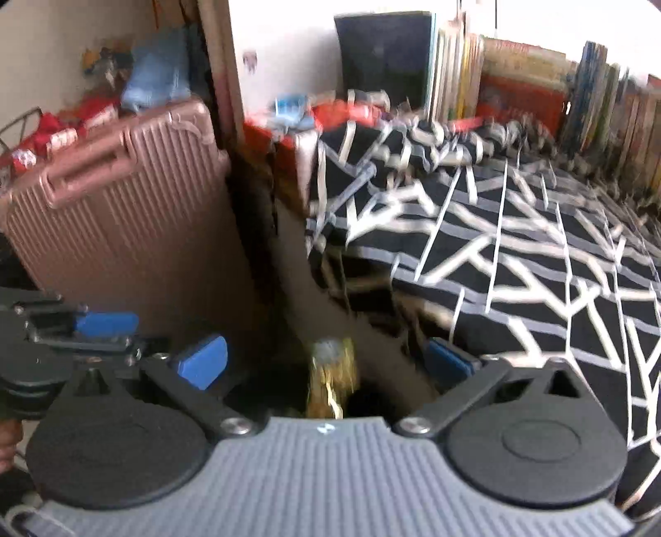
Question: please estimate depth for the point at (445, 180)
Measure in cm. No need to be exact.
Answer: 39

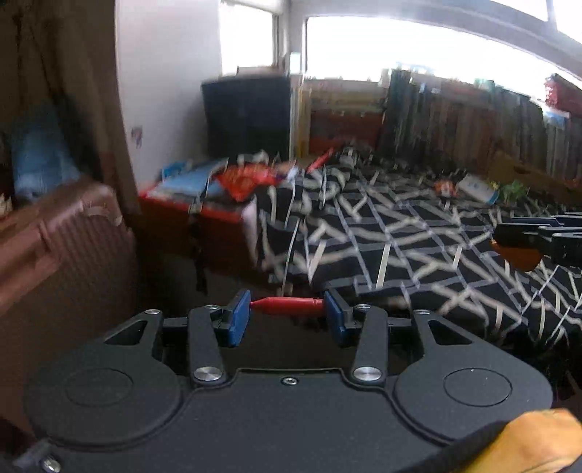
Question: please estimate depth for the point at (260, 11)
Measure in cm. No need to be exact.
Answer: 72

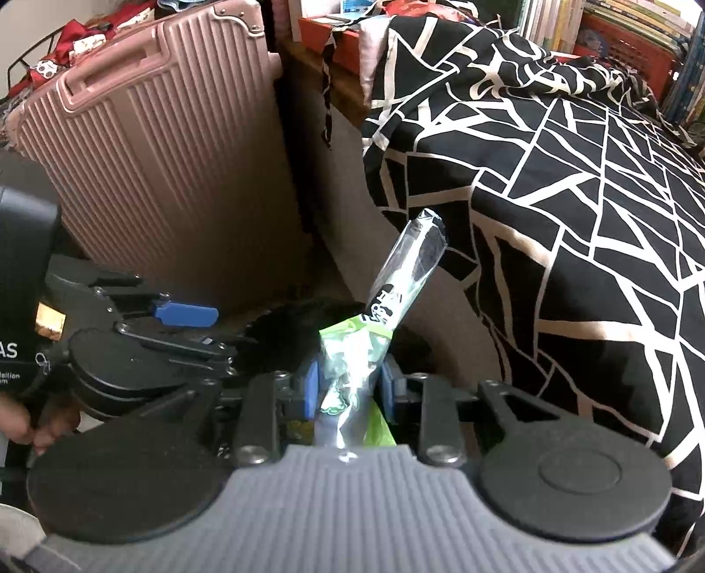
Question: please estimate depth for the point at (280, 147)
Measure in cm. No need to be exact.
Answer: 55

